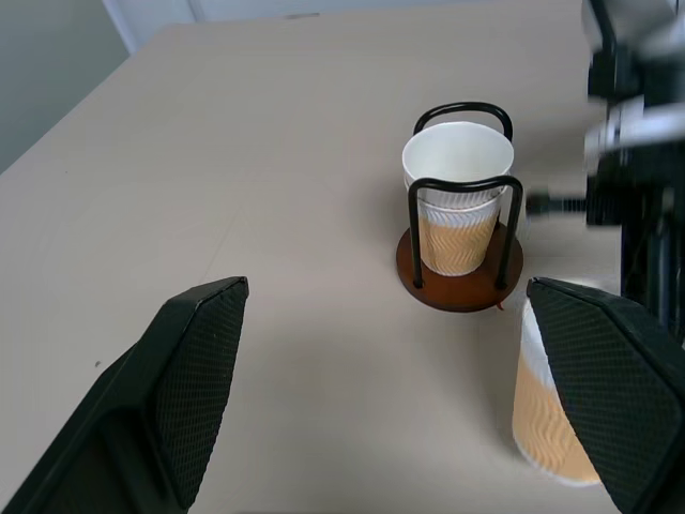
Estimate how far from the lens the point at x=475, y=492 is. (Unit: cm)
Roughly 25.3 centimeters.
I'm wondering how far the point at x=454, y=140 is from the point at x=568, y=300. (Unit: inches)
About 9.2 inches, straight-line.
